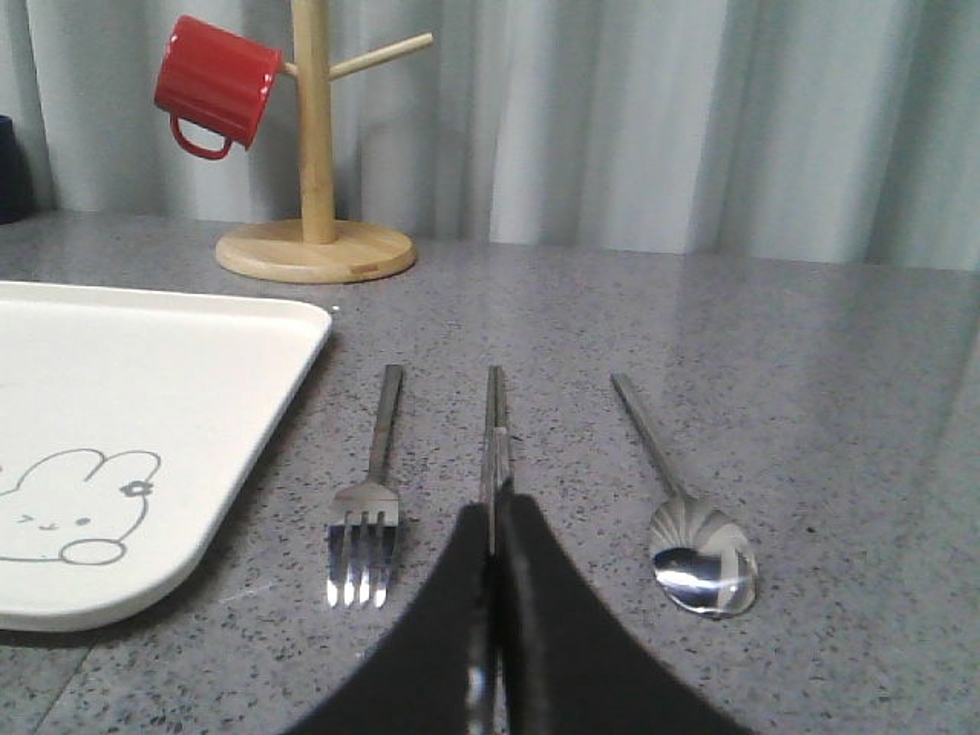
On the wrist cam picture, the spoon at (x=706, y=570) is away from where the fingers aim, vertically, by 8.7 cm down.
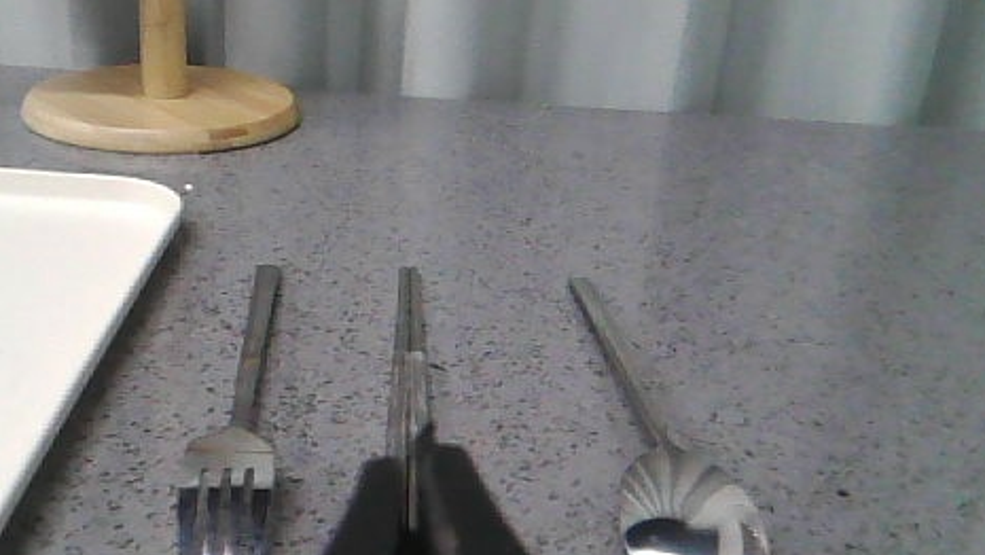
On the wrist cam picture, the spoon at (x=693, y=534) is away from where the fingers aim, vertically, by 8.7 cm down.
